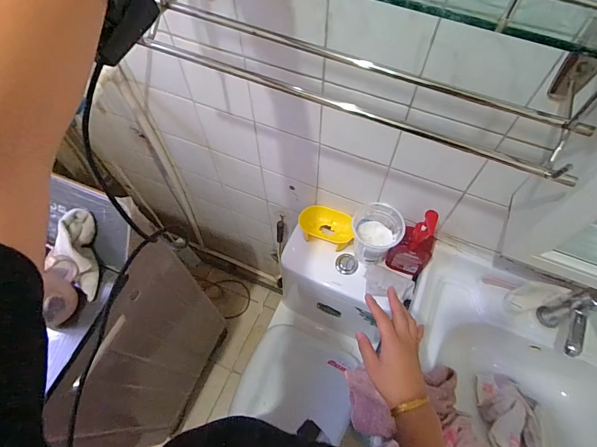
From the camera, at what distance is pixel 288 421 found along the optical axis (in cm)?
98.6

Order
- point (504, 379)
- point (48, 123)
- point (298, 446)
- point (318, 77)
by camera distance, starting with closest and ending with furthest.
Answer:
point (48, 123)
point (318, 77)
point (504, 379)
point (298, 446)

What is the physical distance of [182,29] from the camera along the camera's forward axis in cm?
65.7

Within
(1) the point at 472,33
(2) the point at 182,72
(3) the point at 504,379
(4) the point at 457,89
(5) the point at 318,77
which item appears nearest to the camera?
(1) the point at 472,33

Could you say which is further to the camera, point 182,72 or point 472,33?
point 182,72

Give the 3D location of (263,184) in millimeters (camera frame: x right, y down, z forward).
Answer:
(-98, -109, 978)

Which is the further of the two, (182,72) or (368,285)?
(368,285)

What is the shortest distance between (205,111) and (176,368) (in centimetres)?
92.8

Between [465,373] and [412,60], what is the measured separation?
76.4 cm

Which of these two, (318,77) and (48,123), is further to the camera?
(318,77)

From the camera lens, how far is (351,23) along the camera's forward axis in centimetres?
50.4

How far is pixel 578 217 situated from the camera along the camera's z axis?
0.438 meters

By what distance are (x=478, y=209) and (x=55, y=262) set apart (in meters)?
0.814

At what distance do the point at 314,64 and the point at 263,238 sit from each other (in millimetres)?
817

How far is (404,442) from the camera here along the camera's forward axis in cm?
43.6

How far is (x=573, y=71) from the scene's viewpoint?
418 millimetres

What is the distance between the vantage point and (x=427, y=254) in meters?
0.828

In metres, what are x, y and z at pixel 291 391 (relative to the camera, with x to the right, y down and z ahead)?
(-0.019, 0.504, 1.022)

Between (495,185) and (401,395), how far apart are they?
0.505 m

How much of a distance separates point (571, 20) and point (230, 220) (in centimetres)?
112.2

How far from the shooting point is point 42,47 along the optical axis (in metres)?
0.206

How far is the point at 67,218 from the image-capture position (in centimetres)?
61.7

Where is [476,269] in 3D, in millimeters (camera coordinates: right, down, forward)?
(432, 111, 816)
